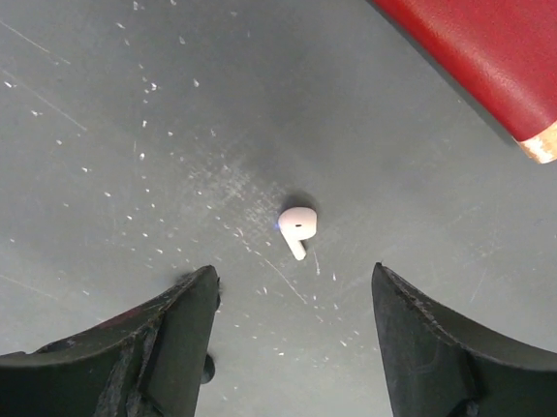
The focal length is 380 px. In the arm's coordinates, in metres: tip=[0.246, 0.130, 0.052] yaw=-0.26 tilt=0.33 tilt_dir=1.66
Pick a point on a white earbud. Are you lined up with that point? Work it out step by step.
White earbud: at (298, 221)
Spot straight below the gripper: (302, 233)
Error right in the picture: about -0.003 m
Error up in the picture: about 0.006 m
Picture right, in the arm's axes = (cos(yaw), sin(yaw)) = (cos(-0.26), sin(-0.26)) = (0.966, -0.257)
Picture up, in the arm's axes = (-sin(yaw), cos(yaw)) = (0.257, 0.966)
Move = error right * picture right + error up * picture up = -0.003 * (0.966, -0.257) + 0.006 * (0.257, 0.966) = (-0.001, 0.007) m
Target = tip + move = (0.246, 0.130) + (-0.001, 0.007) = (0.245, 0.137) m
Length of the move = sqrt((-0.001)^2 + 0.007^2) = 0.007 m
Lined up (within 0.02 m)? 0.007 < 0.02, so yes
